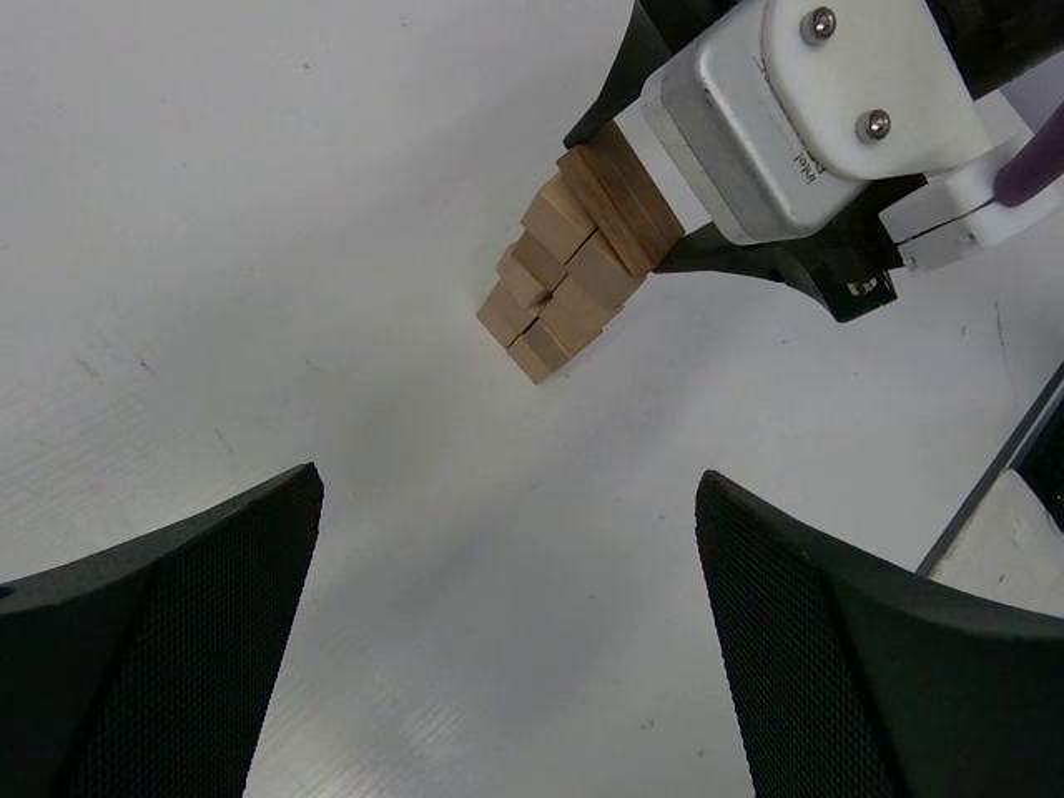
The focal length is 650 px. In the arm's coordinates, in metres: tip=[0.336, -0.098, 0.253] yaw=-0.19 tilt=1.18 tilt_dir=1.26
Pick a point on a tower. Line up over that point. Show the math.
Tower: pixel (552, 300)
Spot straight below the gripper: (399, 547)
Gap right in the image ≈ 0.065 m
Gap up in the image ≈ 0.128 m
Image right, in the arm's axes = (cos(yaw), sin(yaw)) = (cos(-0.19), sin(-0.19)) = (0.982, -0.189)
Image up, in the arm's axes = (-sin(yaw), cos(yaw)) = (0.189, 0.982)
Move = gap right · image right + gap up · image up = 0.065 · (0.982, -0.189) + 0.128 · (0.189, 0.982) = (0.088, 0.113) m
Target = tip + move = (0.336, -0.098) + (0.088, 0.113) = (0.424, 0.015) m
Distance to move = √(0.088² + 0.113²) = 0.143 m
Lined up already (within 0.02 m)? 0.143 ≥ 0.02, so no
